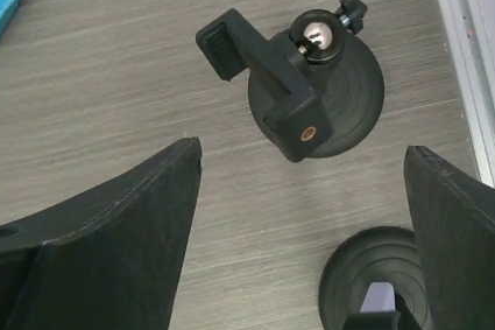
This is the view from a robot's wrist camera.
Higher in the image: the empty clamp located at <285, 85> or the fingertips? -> the empty clamp located at <285, 85>
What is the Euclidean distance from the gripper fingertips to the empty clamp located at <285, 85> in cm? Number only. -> 4.2
